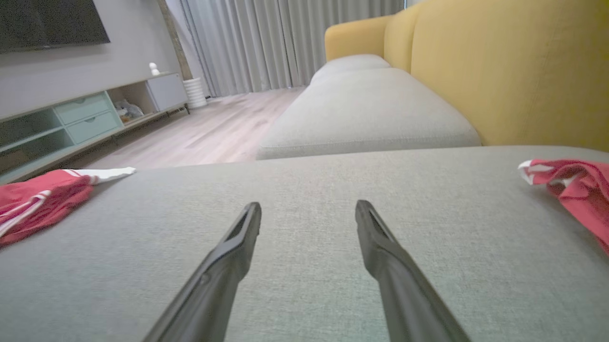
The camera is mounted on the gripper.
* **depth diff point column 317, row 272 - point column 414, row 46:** -104.7 cm
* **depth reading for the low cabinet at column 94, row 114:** 181.7 cm
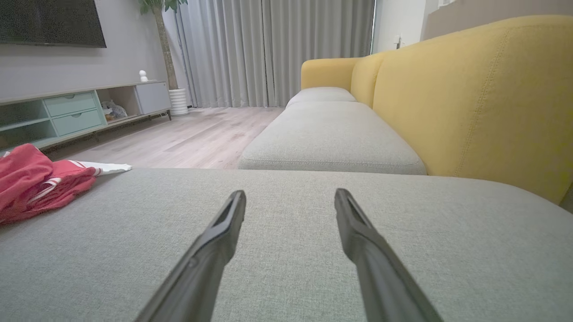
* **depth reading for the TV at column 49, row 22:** 168.1 cm
